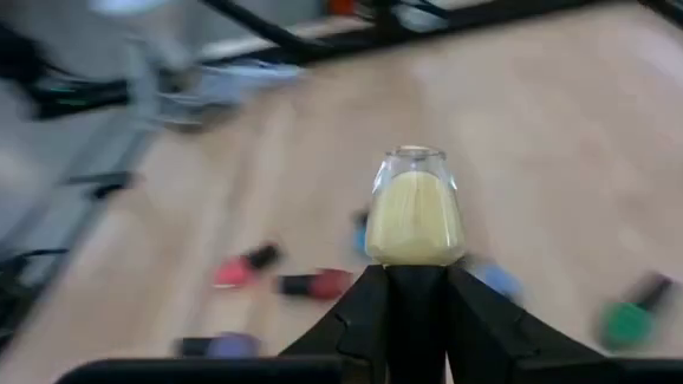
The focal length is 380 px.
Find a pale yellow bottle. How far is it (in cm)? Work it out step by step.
Position in the image: (415, 219)
Endpoints: (370, 205), (457, 205)
Size in pixels = 457 − 370 = 87 px
Actual size ≈ 2.3 cm
Distance from the camera = focal length × actual size ÷ size in pixels = 380 × 2.3 ÷ 87 = 10.0 cm
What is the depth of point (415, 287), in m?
0.095
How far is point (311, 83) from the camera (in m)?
0.562
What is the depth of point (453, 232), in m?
0.097
